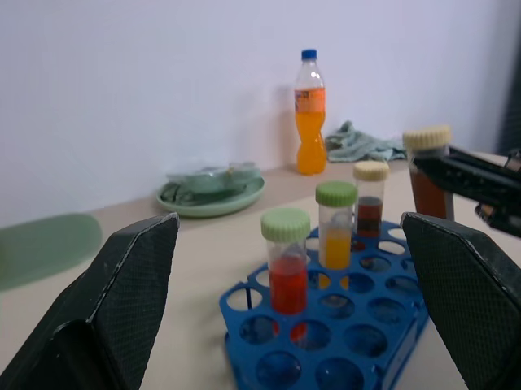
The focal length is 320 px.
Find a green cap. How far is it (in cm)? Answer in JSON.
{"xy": [282, 225], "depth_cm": 21.1}
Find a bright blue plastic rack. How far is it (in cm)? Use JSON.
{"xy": [364, 328], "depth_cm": 22.2}
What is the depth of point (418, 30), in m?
0.824
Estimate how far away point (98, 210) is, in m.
0.580
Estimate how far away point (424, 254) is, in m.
0.088
